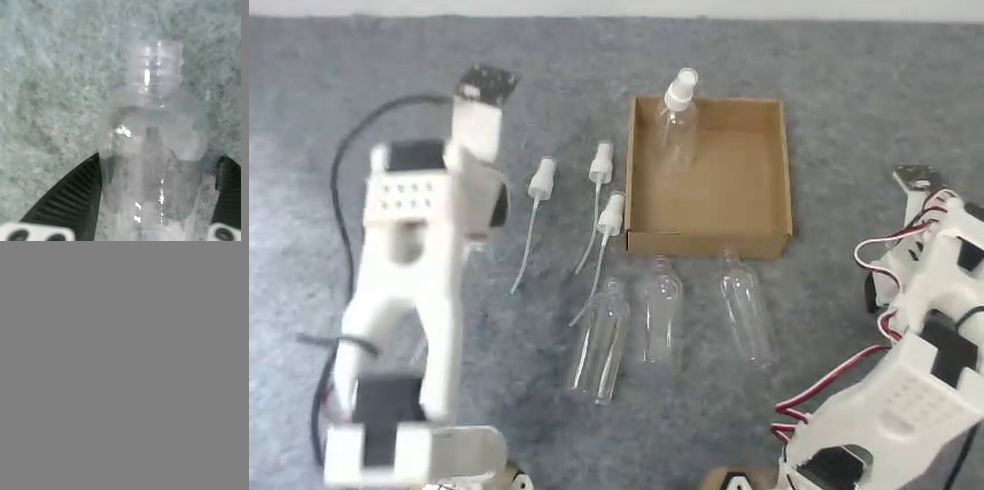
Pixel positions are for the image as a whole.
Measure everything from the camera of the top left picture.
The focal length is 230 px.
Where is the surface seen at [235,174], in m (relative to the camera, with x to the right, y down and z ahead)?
(0.053, 0.025, 0.101)

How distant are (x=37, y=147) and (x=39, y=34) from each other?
0.200 ft

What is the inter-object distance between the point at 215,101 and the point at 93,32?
0.065m

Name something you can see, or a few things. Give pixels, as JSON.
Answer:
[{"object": "uncapped bottle", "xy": [152, 151]}]

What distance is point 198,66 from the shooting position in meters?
0.101

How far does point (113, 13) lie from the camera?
0.096 metres

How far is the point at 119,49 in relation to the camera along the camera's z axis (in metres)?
0.103

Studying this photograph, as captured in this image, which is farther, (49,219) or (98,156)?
(98,156)

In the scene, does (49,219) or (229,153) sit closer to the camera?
(49,219)

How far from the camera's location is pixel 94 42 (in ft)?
0.336

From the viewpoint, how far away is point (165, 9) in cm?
9.2

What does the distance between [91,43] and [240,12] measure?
6.3cm

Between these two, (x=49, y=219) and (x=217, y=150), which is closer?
(x=49, y=219)

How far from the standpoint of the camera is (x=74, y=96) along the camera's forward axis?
0.379 ft

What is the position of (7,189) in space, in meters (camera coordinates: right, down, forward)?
(-0.069, 0.043, 0.145)

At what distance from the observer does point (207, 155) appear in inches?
4.64

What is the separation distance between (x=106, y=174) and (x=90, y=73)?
53 mm

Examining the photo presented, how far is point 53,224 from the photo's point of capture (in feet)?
0.276
